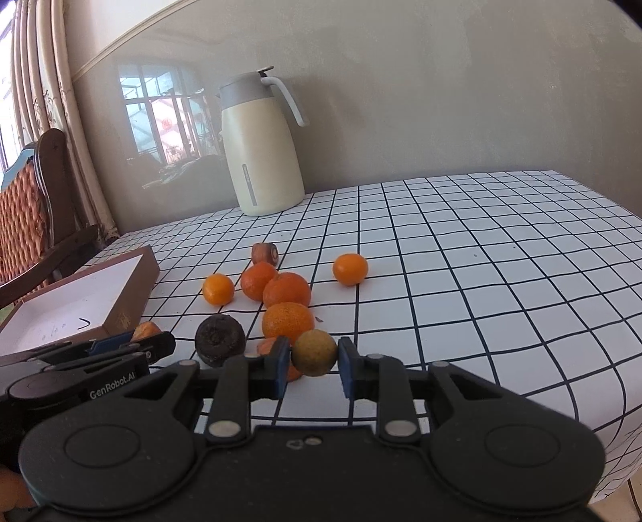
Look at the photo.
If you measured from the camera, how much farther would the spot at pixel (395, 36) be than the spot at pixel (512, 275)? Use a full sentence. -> The spot at pixel (395, 36) is farther from the camera than the spot at pixel (512, 275) by 211 mm.
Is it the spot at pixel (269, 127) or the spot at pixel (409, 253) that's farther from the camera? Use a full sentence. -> Of the pair the spot at pixel (269, 127) and the spot at pixel (409, 253), the one farther out is the spot at pixel (269, 127).
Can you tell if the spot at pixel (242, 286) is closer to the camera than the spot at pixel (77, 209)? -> yes
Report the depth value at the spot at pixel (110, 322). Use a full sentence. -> The spot at pixel (110, 322) has a depth from the camera of 239 mm.
